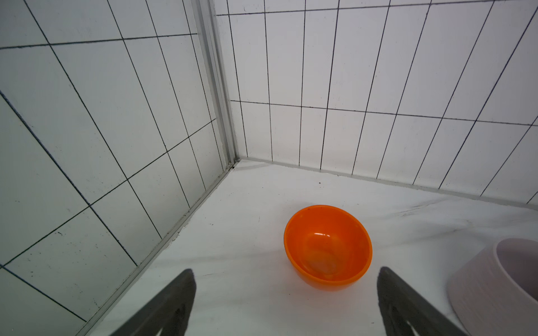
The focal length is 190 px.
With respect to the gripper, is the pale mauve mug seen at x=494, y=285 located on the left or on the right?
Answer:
Right
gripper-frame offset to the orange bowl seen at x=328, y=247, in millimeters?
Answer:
Right 75 mm; down 140 mm; forward 143 mm
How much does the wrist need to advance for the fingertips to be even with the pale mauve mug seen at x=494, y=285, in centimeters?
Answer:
5.4 cm
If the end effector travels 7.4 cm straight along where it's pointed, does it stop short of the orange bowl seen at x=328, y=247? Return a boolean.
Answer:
True
